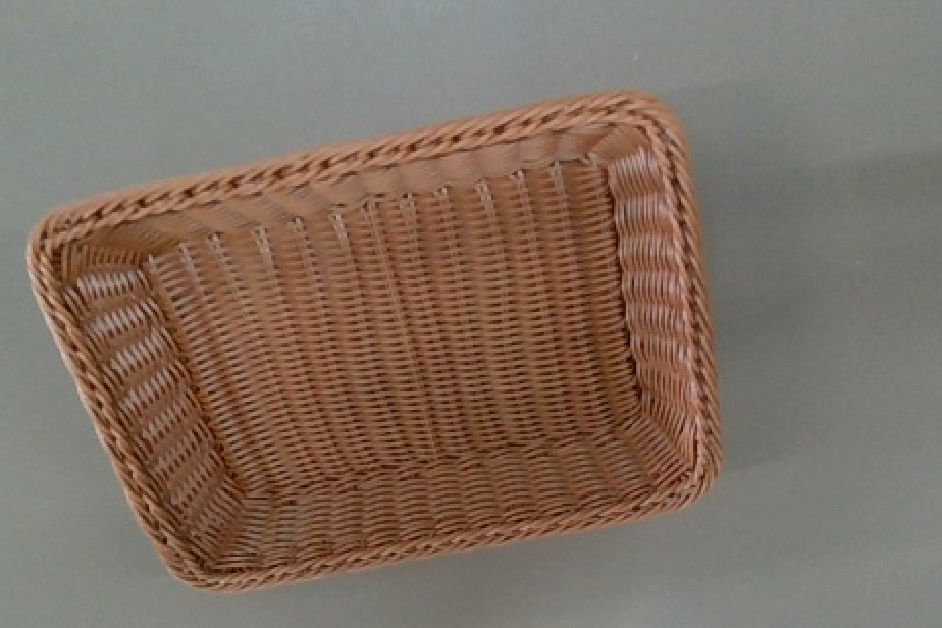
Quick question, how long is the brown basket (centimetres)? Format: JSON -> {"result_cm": 34.3}
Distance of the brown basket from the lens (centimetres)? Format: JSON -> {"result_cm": 48.6}
